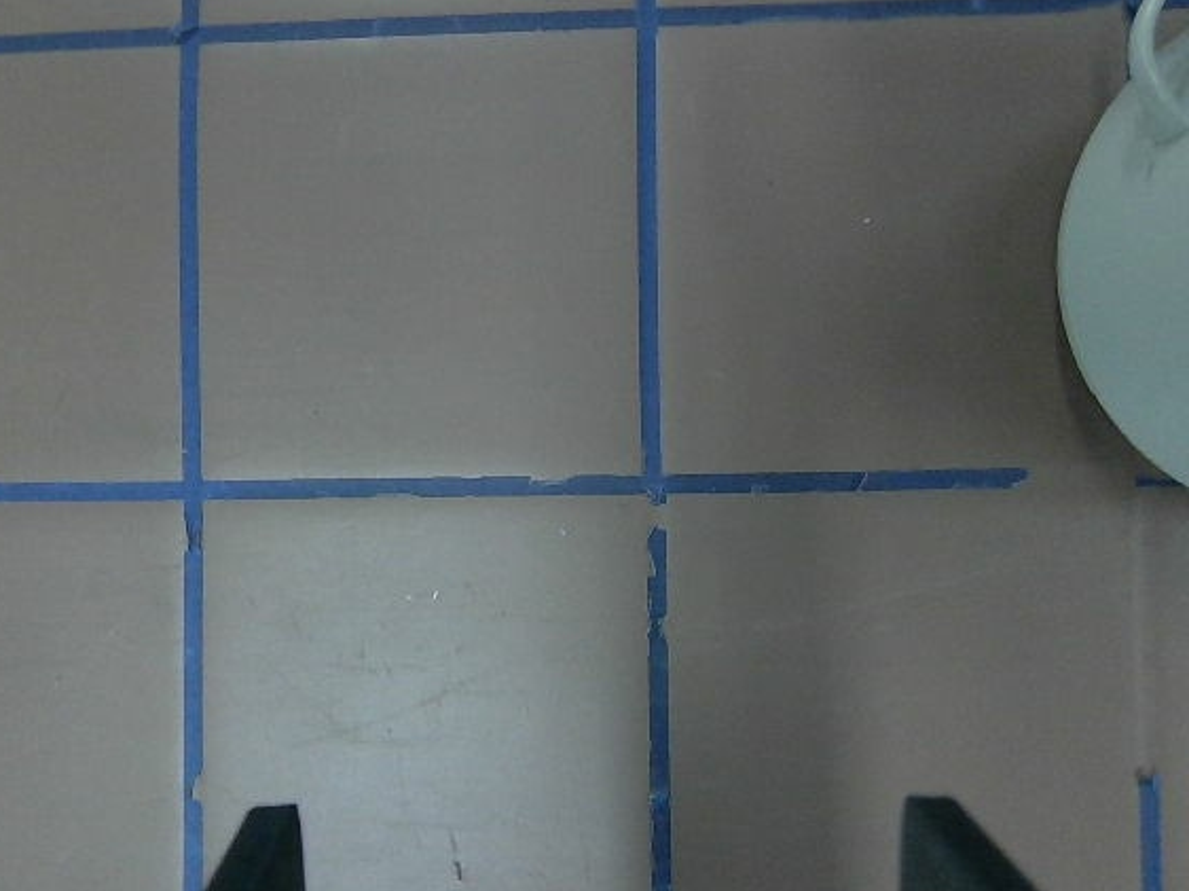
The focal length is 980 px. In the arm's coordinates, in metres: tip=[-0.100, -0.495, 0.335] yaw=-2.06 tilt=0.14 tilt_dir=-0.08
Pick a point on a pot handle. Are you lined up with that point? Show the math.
Pot handle: at (1154, 79)
Going straight down, the gripper lands at: (581, 604)
Error right in the image ≈ 0.257 m
Error up in the image ≈ 0.239 m
Image right, in the arm's axes = (cos(yaw), sin(yaw)) = (cos(-2.06), sin(-2.06)) = (-0.470, -0.883)
Image up, in the arm's axes = (-sin(yaw), cos(yaw)) = (0.883, -0.470)
Move = error right * image right + error up * image up = 0.257 * (-0.470, -0.883) + 0.239 * (0.883, -0.470) = (0.090, -0.339) m
Target = tip + move = (-0.100, -0.495) + (0.090, -0.339) = (-0.010, -0.834) m
Length of the move = sqrt(0.090^2 + (-0.339)^2) = 0.351 m
Lined up (within 0.02 m)? 0.351 >= 0.02, so no
